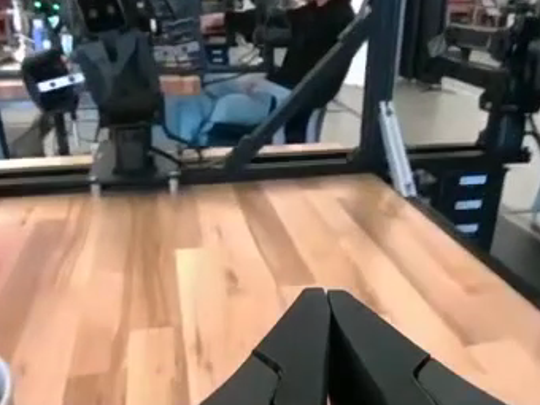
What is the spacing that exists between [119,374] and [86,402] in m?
0.034

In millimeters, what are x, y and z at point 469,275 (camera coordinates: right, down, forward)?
(204, 75, 518)

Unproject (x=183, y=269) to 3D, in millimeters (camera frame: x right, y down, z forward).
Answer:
(-89, 70, 531)

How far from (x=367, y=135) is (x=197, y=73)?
118.3 cm

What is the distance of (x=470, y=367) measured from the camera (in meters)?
0.386

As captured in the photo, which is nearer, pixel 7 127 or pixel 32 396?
pixel 32 396

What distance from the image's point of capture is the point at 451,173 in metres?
0.846

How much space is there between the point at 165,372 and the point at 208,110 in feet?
6.440

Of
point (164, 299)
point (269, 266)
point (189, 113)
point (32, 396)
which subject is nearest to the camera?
point (32, 396)

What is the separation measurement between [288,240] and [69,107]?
0.920 feet

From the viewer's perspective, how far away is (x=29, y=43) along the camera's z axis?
210.1 centimetres

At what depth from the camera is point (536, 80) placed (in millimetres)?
756

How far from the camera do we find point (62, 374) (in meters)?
0.381

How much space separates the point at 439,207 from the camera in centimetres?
86.3

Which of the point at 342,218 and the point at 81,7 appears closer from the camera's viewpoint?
the point at 81,7

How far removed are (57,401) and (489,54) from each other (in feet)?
2.653

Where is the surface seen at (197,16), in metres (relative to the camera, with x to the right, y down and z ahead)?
(-0.283, -0.727, 2.068)

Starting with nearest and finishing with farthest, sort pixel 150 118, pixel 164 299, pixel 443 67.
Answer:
pixel 164 299
pixel 150 118
pixel 443 67

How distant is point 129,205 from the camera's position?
69.1 cm

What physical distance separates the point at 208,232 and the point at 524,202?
2849 mm

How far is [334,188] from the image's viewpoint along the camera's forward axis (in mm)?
759

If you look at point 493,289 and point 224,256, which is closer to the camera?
point 493,289

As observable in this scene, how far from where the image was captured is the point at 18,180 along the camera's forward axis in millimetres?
731
